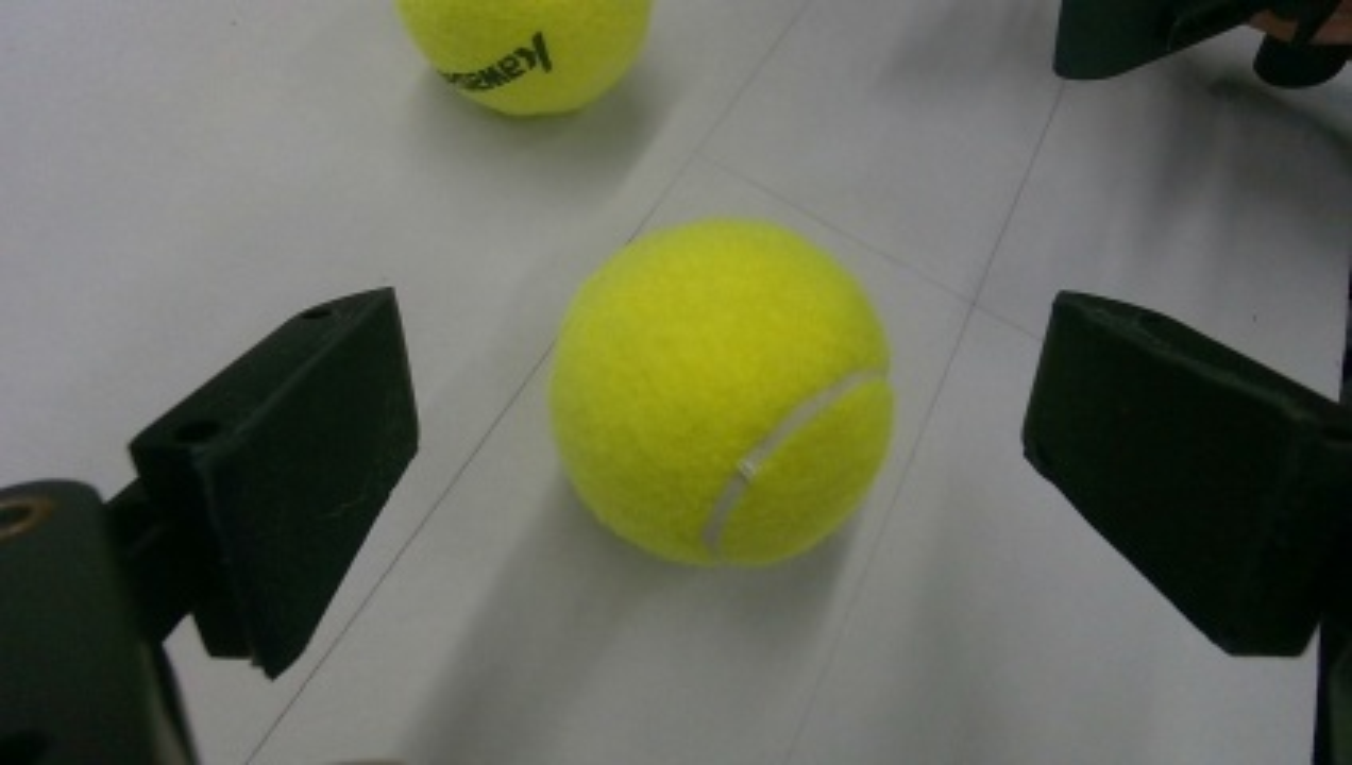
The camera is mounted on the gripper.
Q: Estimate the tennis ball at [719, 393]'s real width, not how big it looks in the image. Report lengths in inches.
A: About 2.3 in.
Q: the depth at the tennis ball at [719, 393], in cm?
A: 10.8 cm.
